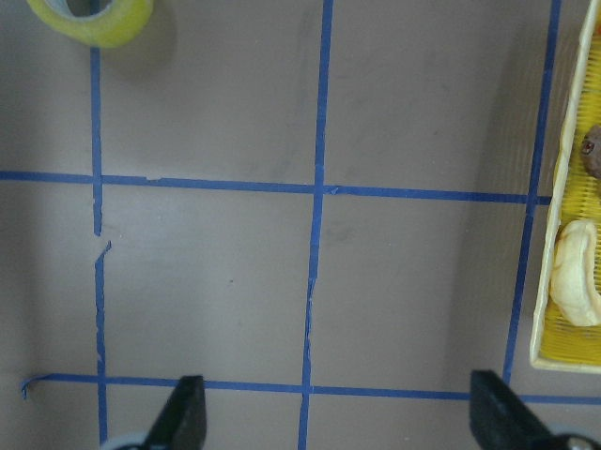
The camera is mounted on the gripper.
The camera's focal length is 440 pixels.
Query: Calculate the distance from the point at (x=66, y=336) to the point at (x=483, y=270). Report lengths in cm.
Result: roughly 48.6 cm
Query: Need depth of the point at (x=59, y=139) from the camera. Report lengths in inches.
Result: roughly 18.7 in
